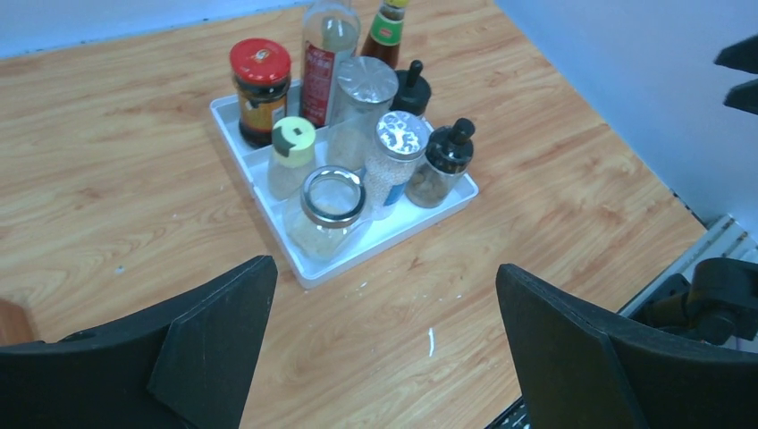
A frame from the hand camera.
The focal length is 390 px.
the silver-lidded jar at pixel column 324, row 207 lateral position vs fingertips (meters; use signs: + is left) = 0.065
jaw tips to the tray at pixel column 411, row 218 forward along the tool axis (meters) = 0.263
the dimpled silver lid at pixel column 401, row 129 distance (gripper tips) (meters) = 0.279
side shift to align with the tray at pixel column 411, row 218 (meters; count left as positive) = -0.031
